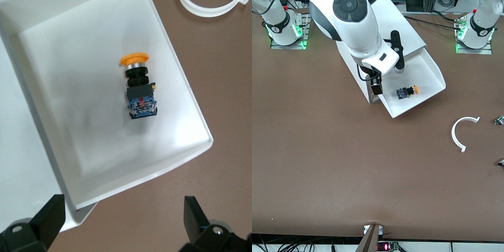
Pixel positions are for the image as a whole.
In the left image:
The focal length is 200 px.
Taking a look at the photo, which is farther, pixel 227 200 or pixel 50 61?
pixel 227 200

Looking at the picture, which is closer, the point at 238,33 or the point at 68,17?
the point at 68,17

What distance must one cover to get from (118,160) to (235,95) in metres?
0.34

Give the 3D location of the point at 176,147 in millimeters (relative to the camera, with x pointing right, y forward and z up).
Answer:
(68, 271, -30)

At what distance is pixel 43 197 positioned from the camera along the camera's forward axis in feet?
0.72

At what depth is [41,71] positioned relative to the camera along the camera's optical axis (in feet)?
0.98

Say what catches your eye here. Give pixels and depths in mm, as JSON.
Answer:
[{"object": "drawer", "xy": [34, 105], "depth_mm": 237}, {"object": "button", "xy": [139, 93], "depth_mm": 252}]

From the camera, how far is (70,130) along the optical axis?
291 millimetres

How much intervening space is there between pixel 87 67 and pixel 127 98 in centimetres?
8.2

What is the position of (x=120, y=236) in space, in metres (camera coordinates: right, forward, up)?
(-0.013, 0.489, -0.267)

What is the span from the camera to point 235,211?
17.70 inches

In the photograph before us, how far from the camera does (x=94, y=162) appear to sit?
0.28 meters

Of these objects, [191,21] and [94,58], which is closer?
[94,58]

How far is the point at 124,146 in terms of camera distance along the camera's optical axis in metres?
0.28

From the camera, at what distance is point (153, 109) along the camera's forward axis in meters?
0.25

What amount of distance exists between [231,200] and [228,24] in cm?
41.3

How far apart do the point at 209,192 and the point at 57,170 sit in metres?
0.37

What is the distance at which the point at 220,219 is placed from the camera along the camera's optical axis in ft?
1.49
